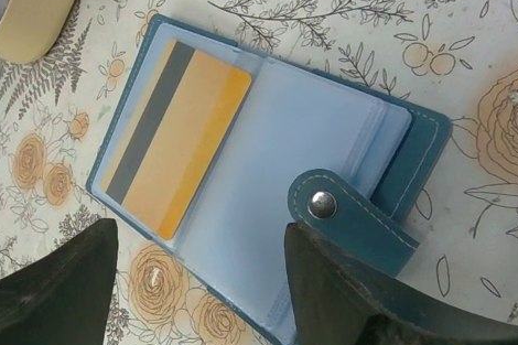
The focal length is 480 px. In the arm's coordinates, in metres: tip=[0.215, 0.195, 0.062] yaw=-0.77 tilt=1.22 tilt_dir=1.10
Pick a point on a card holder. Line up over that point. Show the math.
Card holder: pixel (375, 165)
Where the gripper would land: (275, 240)
Offset right in the image ≈ 0.040 m
Offset up in the image ≈ 0.023 m
Image right, in the arm's axes = (cos(yaw), sin(yaw)) = (cos(-0.77), sin(-0.77)) = (0.718, -0.696)
Image up, in the arm's axes = (-sin(yaw), cos(yaw)) = (0.696, 0.718)
Move = offset right × image right + offset up × image up = 0.040 × (0.718, -0.696) + 0.023 × (0.696, 0.718) = (0.045, -0.011) m
New position = tip + move = (0.215, 0.195) + (0.045, -0.011) = (0.260, 0.184) m
Length of the move = √(0.045² + (-0.011)²) = 0.046 m
Lined up before the move (within 0.02 m)? 0.046 ≥ 0.02, so no
